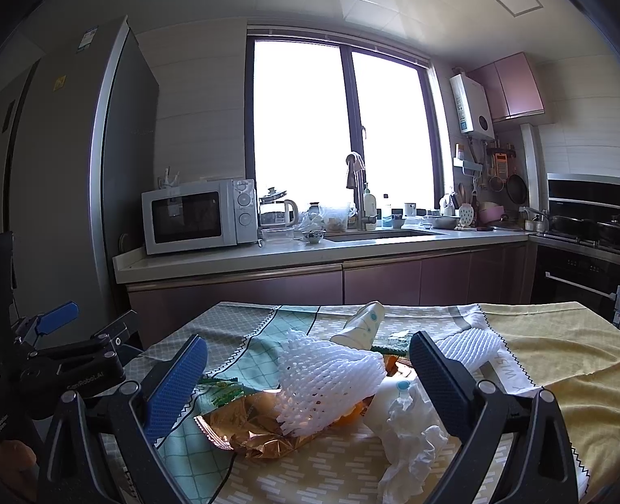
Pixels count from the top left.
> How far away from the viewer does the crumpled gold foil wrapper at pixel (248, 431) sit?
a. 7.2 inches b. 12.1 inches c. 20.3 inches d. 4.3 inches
a. 7.2 inches
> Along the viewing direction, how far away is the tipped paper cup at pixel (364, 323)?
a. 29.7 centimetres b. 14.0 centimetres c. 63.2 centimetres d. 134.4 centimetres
a. 29.7 centimetres
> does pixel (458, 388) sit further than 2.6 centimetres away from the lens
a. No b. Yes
b. Yes
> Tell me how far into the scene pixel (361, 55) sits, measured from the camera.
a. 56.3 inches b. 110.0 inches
a. 56.3 inches
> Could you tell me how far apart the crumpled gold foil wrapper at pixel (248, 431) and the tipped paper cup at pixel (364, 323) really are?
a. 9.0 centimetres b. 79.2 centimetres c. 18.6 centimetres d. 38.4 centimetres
c. 18.6 centimetres
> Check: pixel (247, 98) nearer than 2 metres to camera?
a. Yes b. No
a. Yes
